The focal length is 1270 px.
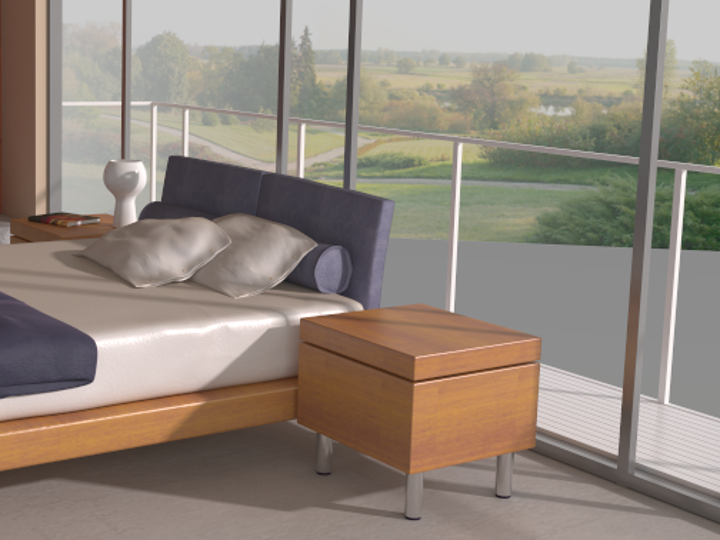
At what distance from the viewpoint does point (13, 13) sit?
327 inches

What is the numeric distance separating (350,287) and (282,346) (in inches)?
20.6

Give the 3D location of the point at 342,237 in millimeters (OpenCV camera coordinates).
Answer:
(-72, -128, 5037)

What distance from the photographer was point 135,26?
24.7m

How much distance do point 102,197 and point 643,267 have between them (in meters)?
21.9

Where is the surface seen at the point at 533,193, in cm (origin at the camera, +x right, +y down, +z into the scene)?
(339, -150, 2510)

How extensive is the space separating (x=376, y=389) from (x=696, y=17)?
2183cm

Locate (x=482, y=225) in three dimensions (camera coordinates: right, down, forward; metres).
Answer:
(2.40, -0.89, 25.25)

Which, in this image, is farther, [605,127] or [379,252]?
[605,127]

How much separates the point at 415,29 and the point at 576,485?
20730 millimetres

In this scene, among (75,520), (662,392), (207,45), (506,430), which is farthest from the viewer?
(207,45)

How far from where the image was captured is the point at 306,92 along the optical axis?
2487 cm

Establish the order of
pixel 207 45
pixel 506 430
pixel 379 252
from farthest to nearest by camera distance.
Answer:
pixel 207 45 → pixel 379 252 → pixel 506 430

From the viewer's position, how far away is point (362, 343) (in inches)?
166

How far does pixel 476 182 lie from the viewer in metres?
25.1

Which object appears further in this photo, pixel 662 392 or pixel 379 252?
pixel 662 392

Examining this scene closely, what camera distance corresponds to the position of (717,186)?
82.0ft

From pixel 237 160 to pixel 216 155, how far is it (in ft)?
1.46

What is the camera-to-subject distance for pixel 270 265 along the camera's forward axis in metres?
4.92

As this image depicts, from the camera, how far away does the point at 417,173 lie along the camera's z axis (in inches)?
988

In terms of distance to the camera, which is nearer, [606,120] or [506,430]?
[506,430]

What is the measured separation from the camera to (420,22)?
80.6 ft

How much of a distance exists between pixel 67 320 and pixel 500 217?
838 inches
